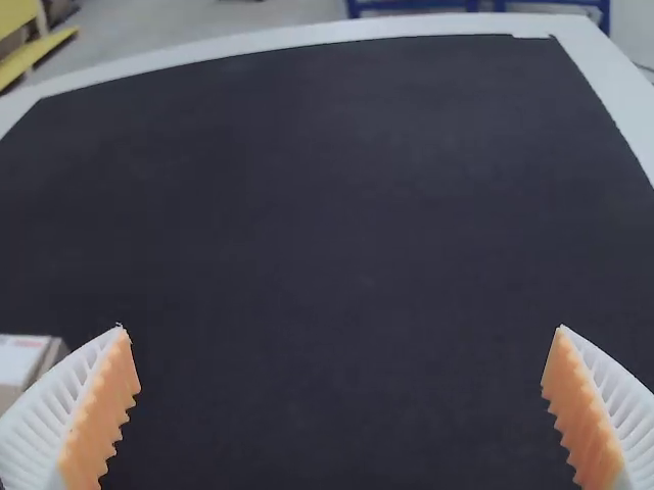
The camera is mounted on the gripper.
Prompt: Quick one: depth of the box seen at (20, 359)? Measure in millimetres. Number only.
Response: 305

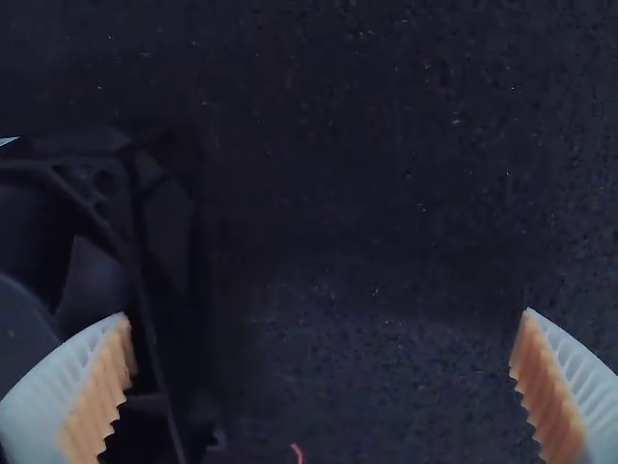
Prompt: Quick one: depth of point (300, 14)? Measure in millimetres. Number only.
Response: 97

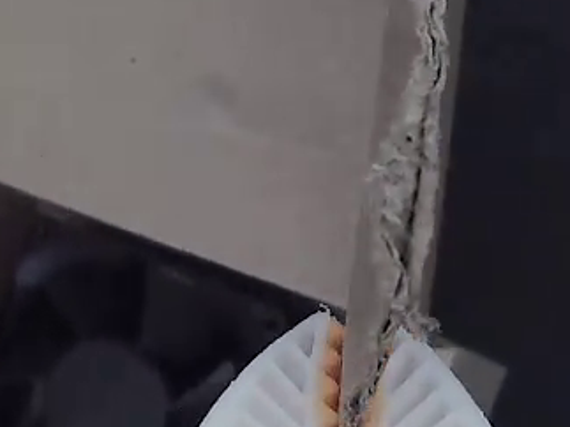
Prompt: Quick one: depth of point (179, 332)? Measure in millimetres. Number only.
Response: 298

